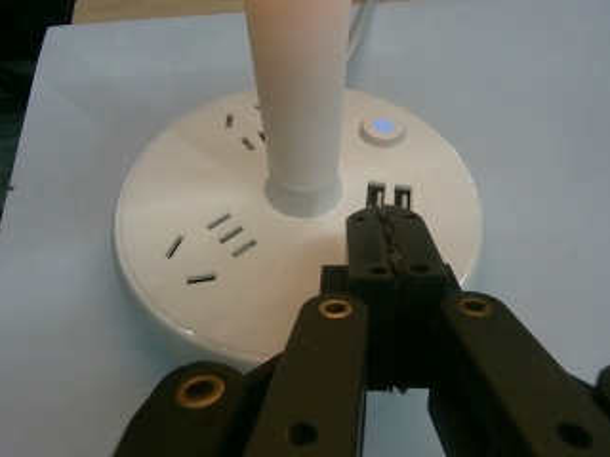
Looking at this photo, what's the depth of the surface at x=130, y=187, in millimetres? around 132 millimetres
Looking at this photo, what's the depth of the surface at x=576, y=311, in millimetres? around 136 millimetres
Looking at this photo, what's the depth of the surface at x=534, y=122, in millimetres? around 195 millimetres
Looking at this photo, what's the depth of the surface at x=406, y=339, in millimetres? around 76 millimetres
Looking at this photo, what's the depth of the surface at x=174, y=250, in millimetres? around 119 millimetres
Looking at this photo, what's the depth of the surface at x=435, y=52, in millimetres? around 232 millimetres
